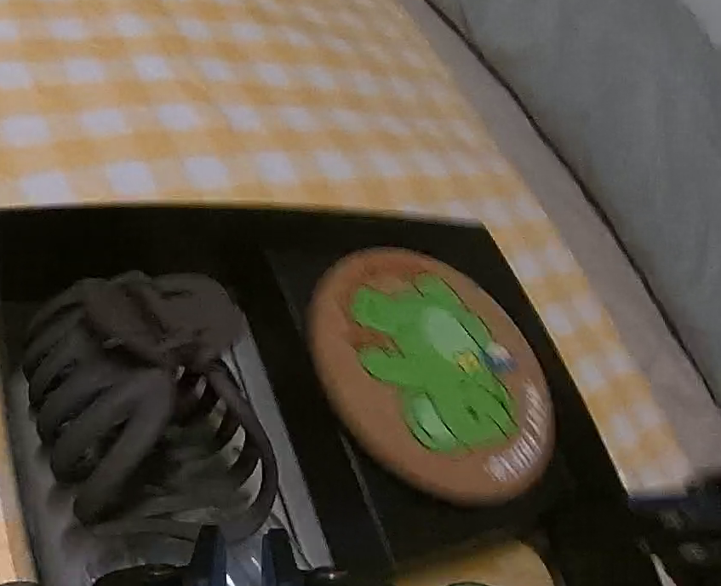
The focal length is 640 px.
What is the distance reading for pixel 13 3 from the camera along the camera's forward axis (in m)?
0.29

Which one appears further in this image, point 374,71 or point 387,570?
point 374,71

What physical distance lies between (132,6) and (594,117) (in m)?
0.38

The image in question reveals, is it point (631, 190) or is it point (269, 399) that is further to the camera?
point (631, 190)

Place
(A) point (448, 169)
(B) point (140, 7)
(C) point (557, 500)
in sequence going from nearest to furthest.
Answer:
1. (C) point (557, 500)
2. (B) point (140, 7)
3. (A) point (448, 169)

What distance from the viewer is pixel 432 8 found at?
0.59m

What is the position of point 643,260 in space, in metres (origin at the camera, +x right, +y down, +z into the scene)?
(0.243, -0.035, 0.505)

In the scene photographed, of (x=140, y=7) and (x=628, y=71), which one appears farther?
(x=628, y=71)

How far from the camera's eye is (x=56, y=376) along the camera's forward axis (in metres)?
0.15

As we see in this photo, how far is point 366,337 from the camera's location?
0.673ft

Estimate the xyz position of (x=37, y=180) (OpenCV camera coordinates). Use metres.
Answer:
(-0.133, -0.052, 0.241)

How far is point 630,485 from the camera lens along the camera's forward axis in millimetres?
327

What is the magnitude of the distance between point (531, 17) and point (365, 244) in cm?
41.3

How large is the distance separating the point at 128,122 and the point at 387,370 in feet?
0.60

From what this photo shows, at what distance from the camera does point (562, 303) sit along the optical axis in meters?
0.40

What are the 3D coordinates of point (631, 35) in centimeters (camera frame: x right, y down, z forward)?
(26.6, -25.2, 53.6)

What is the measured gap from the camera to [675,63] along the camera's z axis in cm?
54.1

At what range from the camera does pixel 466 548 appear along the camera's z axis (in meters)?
0.19

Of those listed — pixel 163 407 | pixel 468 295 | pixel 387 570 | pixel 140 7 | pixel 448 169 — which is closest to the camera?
pixel 163 407

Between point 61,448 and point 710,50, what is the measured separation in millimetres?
761

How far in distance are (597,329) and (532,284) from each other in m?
0.06

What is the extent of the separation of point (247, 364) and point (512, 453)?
100 millimetres

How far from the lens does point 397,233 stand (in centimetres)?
24.7
